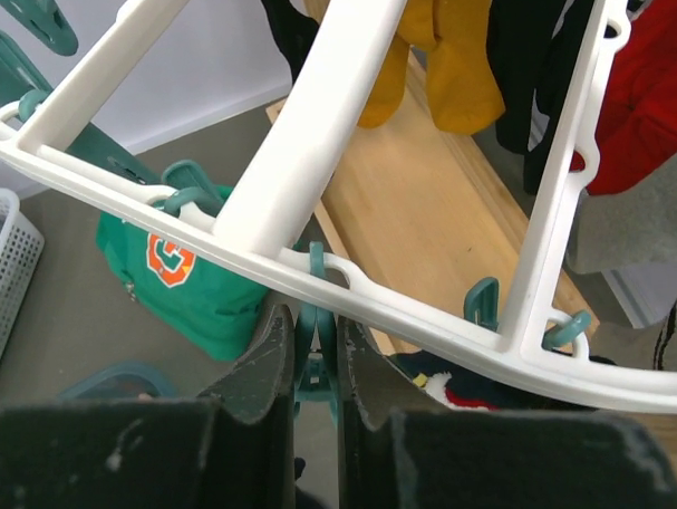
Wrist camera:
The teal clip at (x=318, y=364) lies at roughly 12 cm from the camera.
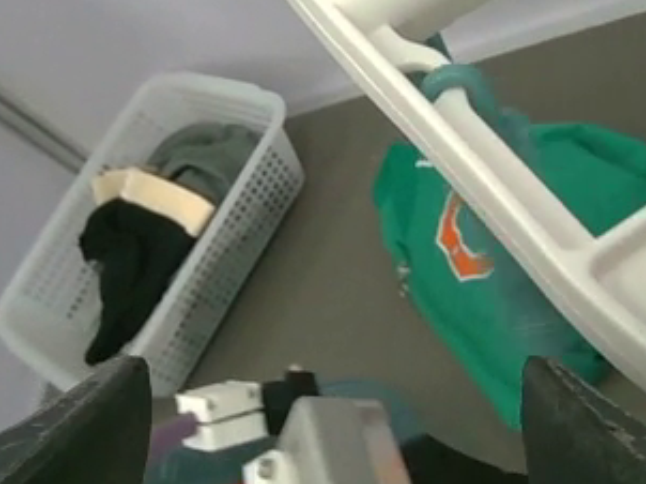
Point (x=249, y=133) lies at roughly 89 cm from the camera.
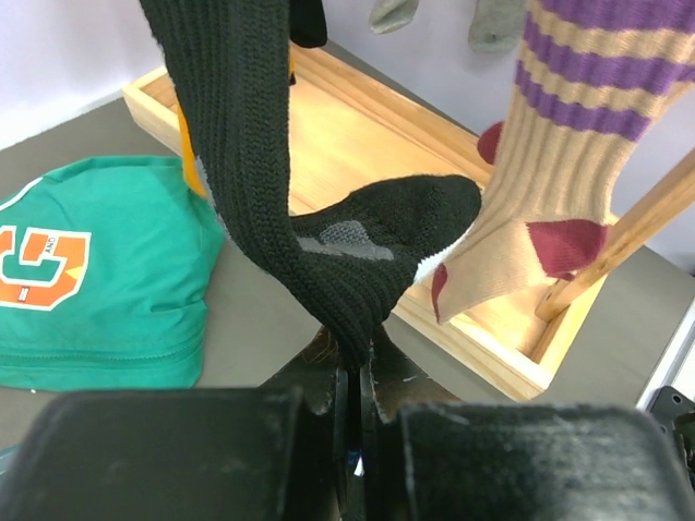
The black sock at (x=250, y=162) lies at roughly 7 cm from the camera.
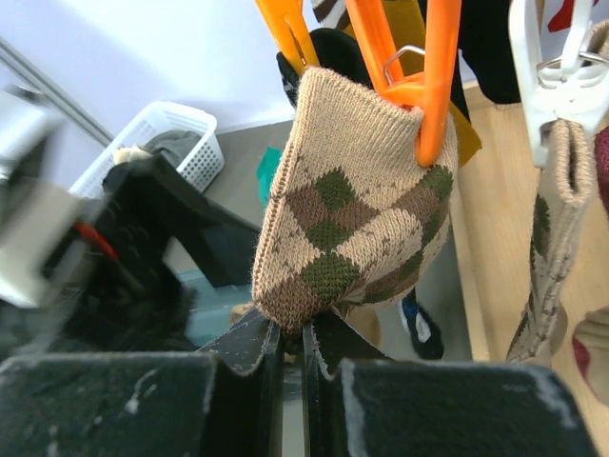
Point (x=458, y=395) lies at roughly 3 cm from the camera.
